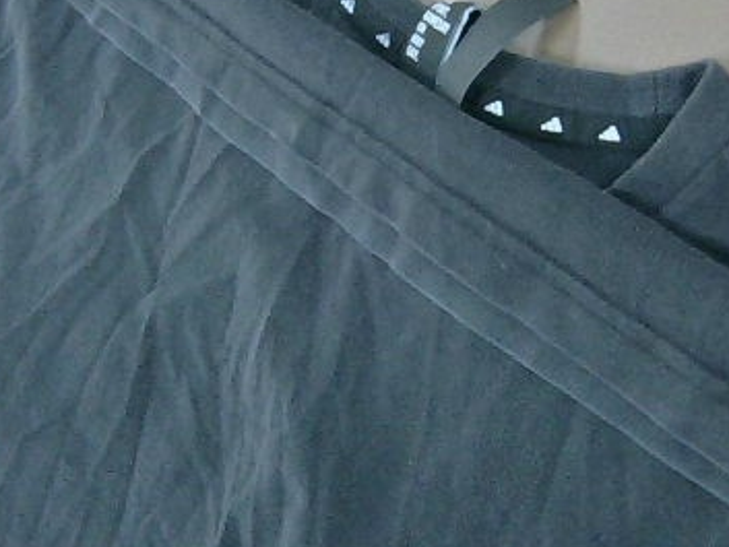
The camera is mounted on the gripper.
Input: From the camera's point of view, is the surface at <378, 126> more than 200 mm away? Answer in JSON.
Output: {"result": true}
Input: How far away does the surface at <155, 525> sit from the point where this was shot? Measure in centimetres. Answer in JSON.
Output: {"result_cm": 35.5}
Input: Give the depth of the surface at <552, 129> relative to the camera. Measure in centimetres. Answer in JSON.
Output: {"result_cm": 28.6}
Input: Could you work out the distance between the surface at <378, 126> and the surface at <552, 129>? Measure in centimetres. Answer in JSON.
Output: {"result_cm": 5.6}
